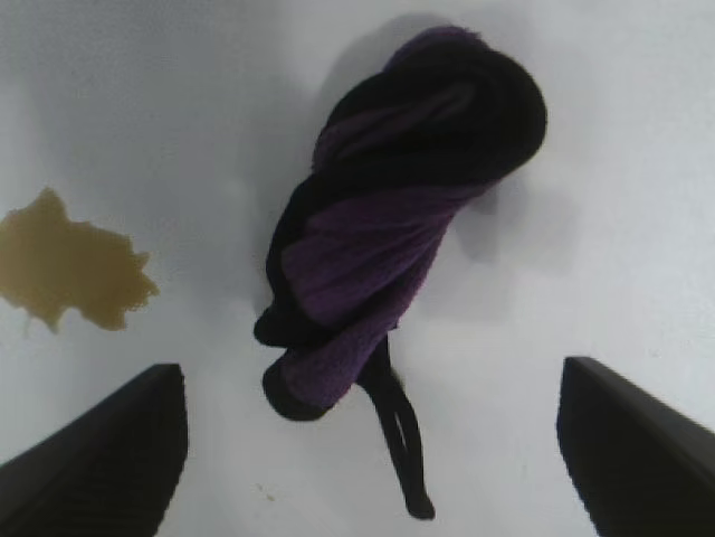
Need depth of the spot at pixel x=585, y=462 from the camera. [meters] Looks like 0.110 meters.
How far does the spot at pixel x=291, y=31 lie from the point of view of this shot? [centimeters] 16.4 centimeters, roughly.
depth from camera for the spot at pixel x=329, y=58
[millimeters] Close to 163 millimeters.
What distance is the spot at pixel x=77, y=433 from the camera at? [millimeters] Around 89 millimeters.
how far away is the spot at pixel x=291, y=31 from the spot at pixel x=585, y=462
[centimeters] Around 13.2 centimeters.
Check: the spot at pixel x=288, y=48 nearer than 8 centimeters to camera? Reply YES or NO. NO
